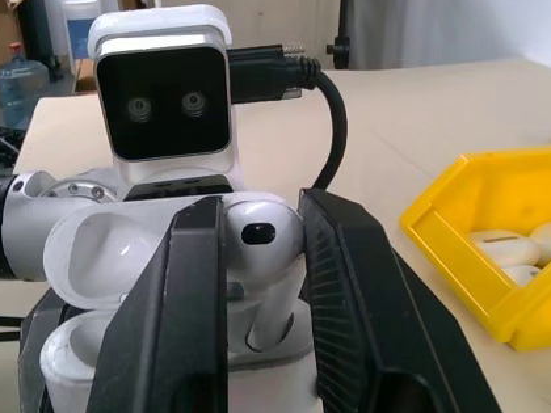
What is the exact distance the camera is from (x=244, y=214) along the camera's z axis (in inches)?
3.76

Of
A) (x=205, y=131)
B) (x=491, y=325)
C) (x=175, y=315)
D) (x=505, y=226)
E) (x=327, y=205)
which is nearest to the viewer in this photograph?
(x=175, y=315)

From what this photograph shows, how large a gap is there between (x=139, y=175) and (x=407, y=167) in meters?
0.416

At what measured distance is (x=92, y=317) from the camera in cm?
10.2

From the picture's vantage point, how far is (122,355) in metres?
0.061

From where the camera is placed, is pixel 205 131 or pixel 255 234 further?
pixel 205 131

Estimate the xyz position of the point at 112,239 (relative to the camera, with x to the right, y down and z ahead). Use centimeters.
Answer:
(-3.6, 0.7, 11.3)

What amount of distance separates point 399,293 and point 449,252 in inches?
11.29

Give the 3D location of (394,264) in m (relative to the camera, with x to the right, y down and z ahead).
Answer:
(0.016, 0.008, 0.073)

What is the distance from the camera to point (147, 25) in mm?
155

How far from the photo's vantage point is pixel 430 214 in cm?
36.5

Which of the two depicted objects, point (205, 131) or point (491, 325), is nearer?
point (205, 131)

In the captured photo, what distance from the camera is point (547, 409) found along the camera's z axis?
27.9 centimetres

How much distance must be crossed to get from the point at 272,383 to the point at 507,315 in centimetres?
22.3

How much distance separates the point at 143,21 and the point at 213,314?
0.120 metres

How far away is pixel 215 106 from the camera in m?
0.165

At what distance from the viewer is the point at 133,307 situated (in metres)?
0.066

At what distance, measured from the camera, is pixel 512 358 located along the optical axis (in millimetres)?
310

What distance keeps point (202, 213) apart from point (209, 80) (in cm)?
8.7

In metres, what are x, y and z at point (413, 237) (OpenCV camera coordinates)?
(0.096, 0.022, 0.372)

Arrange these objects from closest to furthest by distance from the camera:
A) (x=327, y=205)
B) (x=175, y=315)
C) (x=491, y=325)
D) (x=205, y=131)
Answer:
(x=175, y=315), (x=327, y=205), (x=205, y=131), (x=491, y=325)

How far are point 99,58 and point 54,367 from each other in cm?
9.4

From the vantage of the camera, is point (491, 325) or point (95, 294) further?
point (491, 325)
